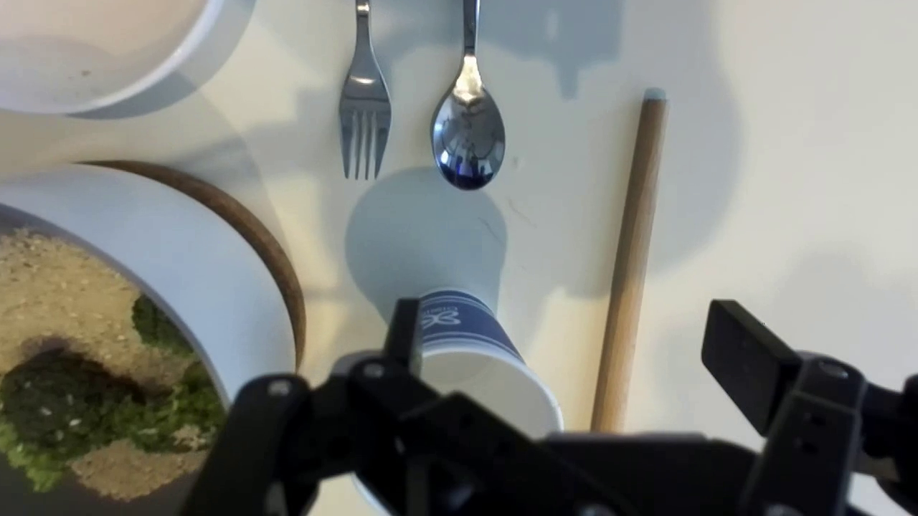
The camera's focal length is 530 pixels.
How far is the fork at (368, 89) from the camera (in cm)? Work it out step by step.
Actual size ≈ 2.3 cm
Edge pixels: (342, 89), (386, 89)
Size in pixels = 386 − 342 = 44 px
Distance = focal length × actual size / size in pixels = 530 × 2.3 / 44 = 27.7 cm
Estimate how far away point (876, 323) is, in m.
0.339
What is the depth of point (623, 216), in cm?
30.8
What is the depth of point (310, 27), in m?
0.270
